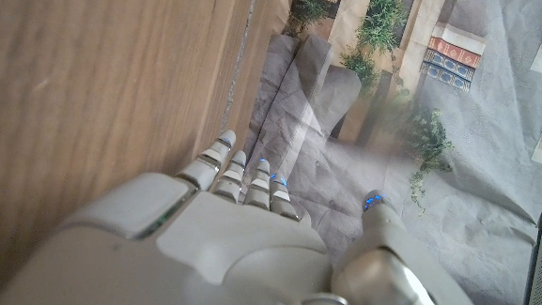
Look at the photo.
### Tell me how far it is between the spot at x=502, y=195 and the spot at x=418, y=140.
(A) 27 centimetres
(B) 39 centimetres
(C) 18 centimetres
(A)

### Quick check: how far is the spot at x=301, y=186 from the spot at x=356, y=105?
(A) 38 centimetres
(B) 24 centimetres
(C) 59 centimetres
(B)

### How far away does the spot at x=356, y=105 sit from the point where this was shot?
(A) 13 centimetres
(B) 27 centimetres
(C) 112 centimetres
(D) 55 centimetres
(D)

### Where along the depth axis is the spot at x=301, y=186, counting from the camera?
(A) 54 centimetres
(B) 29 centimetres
(A)

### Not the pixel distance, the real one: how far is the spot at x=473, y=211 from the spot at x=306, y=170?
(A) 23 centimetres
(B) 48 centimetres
(B)

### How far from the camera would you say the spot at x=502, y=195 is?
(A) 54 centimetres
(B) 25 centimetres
(A)

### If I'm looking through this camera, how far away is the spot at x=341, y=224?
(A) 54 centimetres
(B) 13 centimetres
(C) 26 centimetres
(A)

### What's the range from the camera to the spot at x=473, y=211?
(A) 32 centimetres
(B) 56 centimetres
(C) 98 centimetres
(B)

